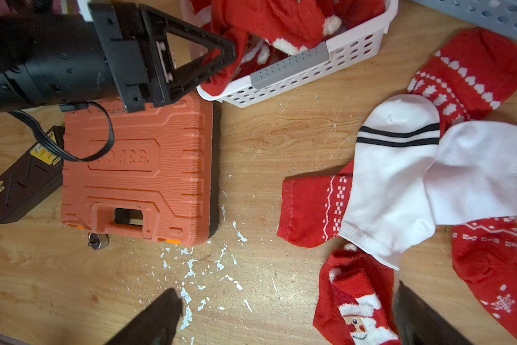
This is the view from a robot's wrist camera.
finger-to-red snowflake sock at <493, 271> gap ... 20.9 cm
